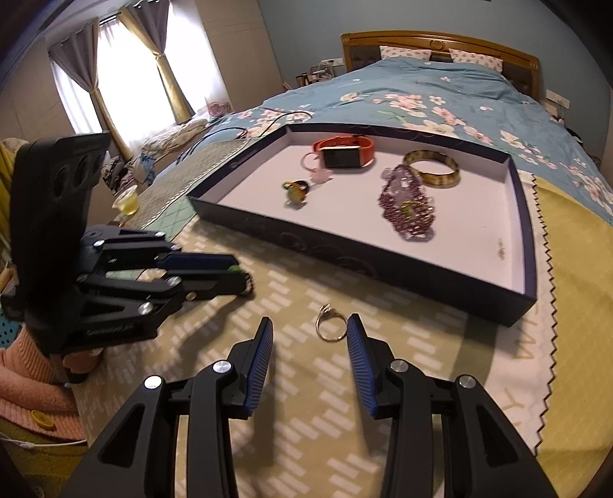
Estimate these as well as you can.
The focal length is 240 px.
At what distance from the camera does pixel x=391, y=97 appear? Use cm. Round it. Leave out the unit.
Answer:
55
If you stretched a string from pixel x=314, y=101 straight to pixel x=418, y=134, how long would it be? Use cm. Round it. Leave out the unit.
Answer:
90
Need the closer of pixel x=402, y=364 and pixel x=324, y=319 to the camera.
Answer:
pixel x=402, y=364
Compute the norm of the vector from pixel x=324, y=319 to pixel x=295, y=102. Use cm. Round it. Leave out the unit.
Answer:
114
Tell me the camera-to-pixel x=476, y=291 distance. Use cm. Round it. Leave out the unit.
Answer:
10
